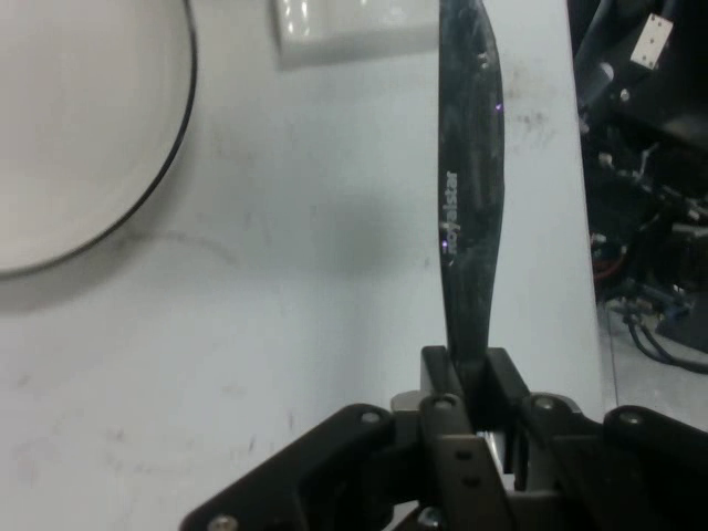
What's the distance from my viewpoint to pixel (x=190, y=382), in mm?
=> It's roughly 296 mm from the lens.
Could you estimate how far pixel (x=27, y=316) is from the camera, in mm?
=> 296 mm, roughly.
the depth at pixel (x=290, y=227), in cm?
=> Maybe 29.4 cm.
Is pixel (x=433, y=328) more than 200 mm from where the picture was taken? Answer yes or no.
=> Yes
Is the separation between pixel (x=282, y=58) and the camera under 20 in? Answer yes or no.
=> Yes
